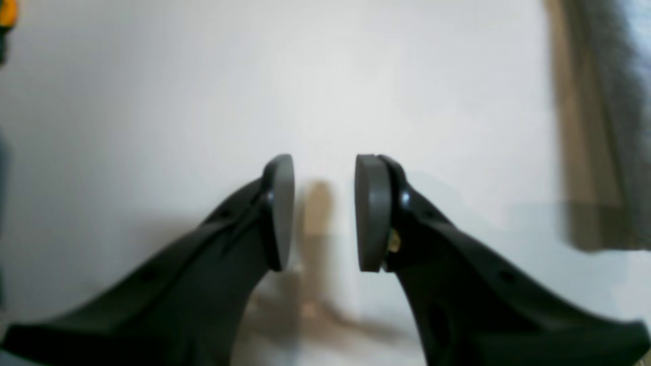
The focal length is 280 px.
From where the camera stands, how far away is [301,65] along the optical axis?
0.170 metres

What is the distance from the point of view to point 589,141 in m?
0.121

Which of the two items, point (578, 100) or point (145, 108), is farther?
point (145, 108)

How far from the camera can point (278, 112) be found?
18.0cm

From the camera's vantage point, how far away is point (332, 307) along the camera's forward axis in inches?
7.42

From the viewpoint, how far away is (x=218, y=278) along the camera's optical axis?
2.86 inches

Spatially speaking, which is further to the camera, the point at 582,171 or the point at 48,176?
the point at 48,176

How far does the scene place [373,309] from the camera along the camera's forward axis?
17.9 centimetres

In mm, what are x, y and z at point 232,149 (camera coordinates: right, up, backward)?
(-70, 26, -197)

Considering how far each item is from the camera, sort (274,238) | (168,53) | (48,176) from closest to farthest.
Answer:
1. (274,238)
2. (168,53)
3. (48,176)

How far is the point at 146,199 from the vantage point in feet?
0.774

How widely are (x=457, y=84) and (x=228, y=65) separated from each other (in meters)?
0.145

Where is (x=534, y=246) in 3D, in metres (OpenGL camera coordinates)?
(0.101, -0.030, -0.136)

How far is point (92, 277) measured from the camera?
0.283 meters

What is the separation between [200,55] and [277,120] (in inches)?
2.95

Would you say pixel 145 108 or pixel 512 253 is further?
pixel 145 108

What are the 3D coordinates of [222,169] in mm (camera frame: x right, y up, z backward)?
(-79, 12, -202)

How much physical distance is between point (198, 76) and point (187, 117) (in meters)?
0.031

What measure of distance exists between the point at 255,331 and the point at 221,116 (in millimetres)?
166

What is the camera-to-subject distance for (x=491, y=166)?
0.139 metres

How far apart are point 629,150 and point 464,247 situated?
10.3 cm

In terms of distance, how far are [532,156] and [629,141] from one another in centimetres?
3.3

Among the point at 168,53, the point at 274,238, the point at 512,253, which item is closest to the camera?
the point at 274,238
